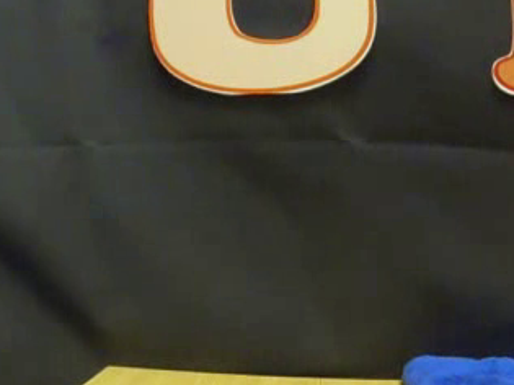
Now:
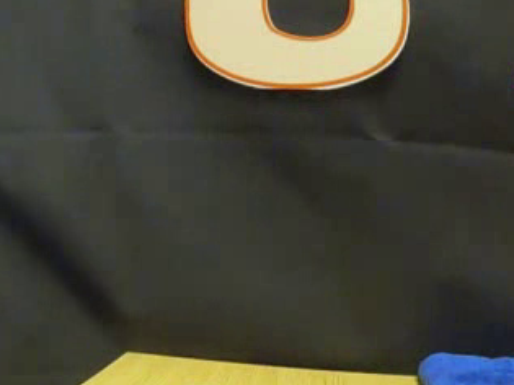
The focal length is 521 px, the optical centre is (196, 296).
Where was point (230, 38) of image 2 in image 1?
[196, 44]
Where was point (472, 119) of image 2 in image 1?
[445, 117]
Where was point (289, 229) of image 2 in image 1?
[263, 236]
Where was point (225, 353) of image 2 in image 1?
[207, 364]
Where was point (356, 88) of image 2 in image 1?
[325, 91]
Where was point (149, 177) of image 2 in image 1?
[119, 189]
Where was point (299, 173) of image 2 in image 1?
[270, 180]
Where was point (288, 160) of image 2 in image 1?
[258, 167]
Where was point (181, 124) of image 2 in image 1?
[150, 135]
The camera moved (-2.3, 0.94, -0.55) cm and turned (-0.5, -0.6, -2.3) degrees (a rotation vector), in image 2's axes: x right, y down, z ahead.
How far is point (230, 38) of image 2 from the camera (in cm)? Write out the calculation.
In image 1: (196, 44)
Lens distortion: too large to triangulate
Depth ≈ 56.8 cm
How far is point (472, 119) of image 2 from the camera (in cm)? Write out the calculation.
In image 1: (445, 117)
Lens distortion: too large to triangulate
Depth ≈ 52.2 cm
